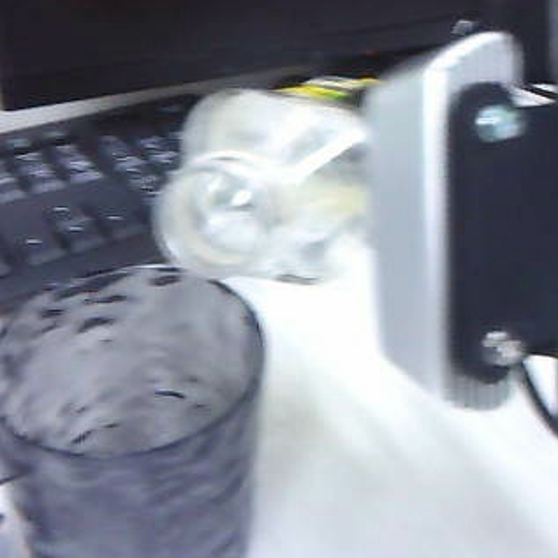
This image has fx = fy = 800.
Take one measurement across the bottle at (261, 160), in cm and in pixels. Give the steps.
Real size ~ 5.3 cm
Edge pixels: (256, 277), (264, 92)
Apparent size = sqrt((264 - 256)**2 + (277 - 92)**2) = 185 px
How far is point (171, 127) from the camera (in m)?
0.461
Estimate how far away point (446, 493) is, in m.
0.310
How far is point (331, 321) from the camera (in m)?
0.383
